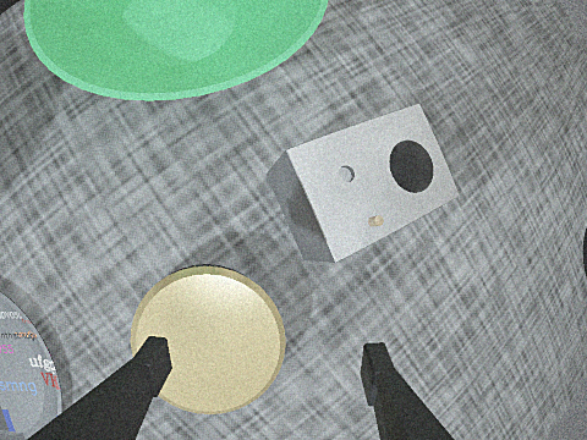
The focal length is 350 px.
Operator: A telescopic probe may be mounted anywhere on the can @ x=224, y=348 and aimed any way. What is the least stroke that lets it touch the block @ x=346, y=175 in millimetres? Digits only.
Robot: 34
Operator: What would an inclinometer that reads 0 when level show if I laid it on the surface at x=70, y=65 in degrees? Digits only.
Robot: 51
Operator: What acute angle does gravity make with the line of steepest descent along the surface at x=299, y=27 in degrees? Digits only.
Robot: 39
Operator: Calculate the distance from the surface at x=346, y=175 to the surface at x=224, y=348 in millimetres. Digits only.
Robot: 111
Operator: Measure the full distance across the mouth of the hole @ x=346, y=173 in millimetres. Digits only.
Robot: 9
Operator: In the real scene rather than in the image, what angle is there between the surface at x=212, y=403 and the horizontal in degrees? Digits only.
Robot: 1
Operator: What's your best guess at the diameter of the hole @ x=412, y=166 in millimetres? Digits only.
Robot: 30
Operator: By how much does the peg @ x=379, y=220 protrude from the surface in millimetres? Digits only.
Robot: 7
